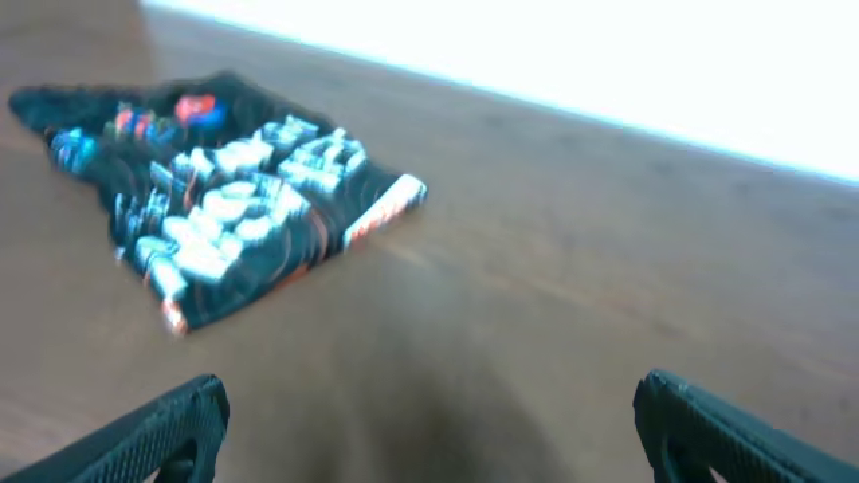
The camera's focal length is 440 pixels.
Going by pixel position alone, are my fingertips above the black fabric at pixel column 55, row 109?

no

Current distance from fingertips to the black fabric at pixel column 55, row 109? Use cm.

38.2 centimetres

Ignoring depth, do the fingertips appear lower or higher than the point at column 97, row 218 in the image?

lower

